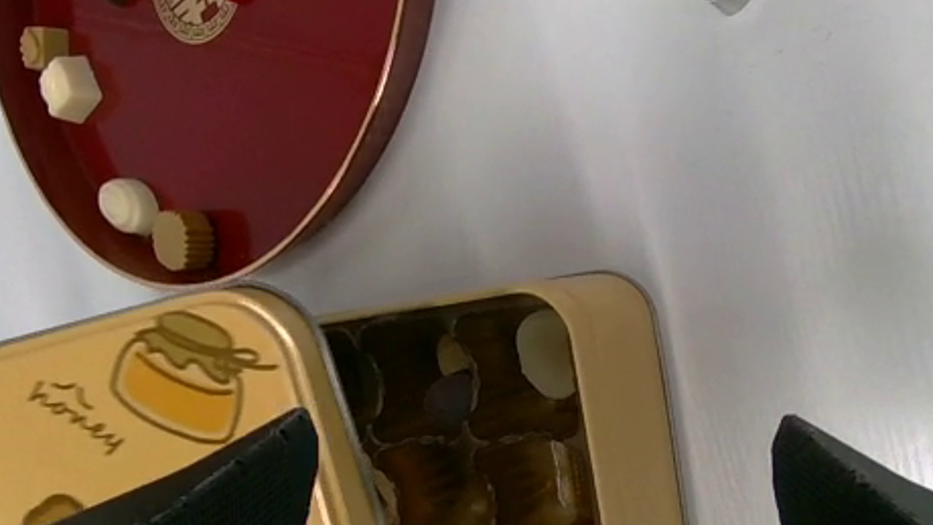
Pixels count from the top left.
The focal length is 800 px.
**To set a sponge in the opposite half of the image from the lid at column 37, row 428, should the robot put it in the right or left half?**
Right.

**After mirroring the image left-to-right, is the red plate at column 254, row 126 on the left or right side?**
Right.

